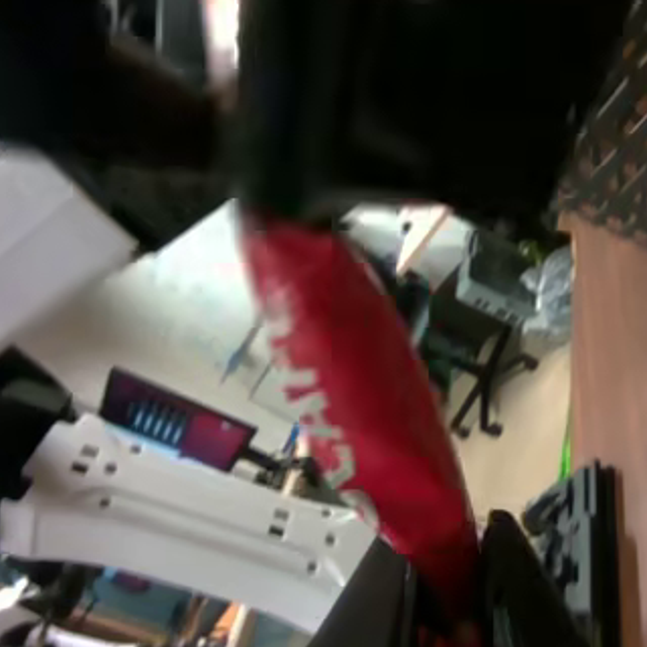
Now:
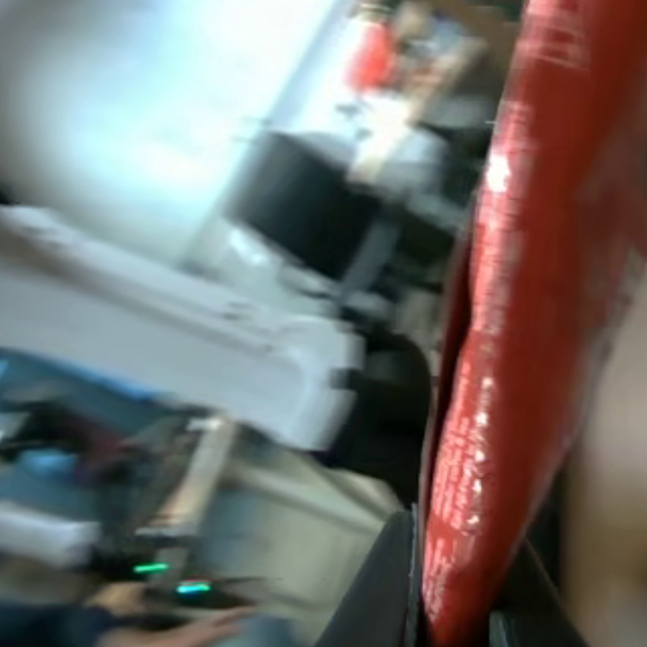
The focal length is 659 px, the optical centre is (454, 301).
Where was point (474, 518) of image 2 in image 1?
moved
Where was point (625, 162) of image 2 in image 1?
moved
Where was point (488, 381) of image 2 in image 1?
moved
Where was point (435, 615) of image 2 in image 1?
on the gripper
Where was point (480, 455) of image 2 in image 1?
moved
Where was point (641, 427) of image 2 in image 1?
out of view
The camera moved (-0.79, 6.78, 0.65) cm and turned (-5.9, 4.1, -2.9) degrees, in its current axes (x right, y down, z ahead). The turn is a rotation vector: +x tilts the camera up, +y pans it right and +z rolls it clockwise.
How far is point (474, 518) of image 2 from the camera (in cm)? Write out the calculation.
Match in image 1: it moved, so can't triangulate
Depth by eye ≈ 6.5 cm
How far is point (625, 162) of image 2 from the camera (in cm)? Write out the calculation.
Match in image 1: it moved, so can't triangulate
Depth by eye ≈ 6.8 cm
